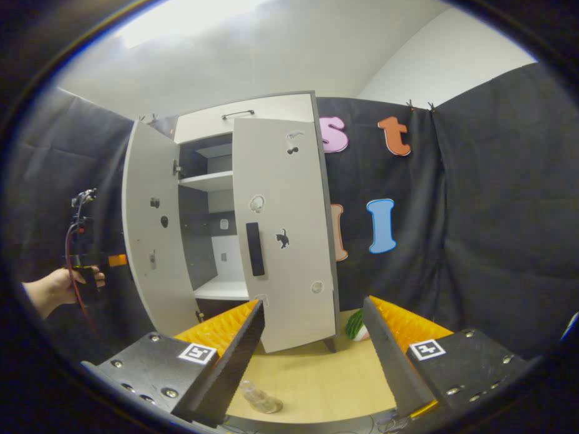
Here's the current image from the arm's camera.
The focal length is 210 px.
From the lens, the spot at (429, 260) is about 91.9 centimeters away.
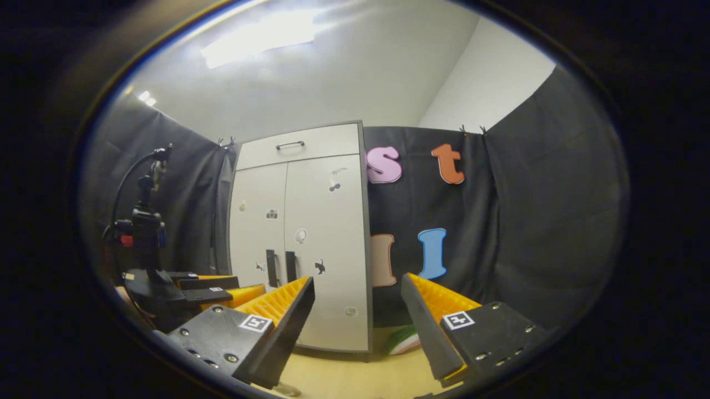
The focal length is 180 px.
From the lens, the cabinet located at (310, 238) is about 52.2 centimeters away.
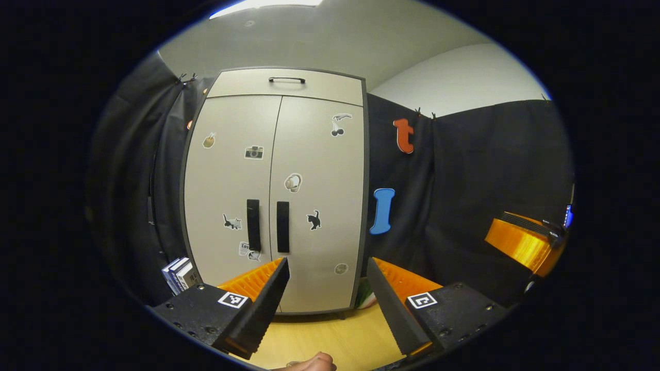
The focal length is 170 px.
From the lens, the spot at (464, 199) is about 75.6 centimeters away.
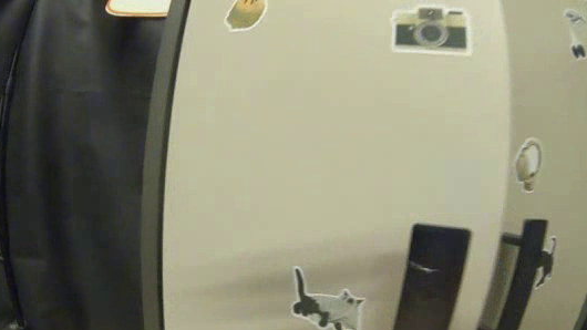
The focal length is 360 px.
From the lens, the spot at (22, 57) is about 49.8 centimeters away.
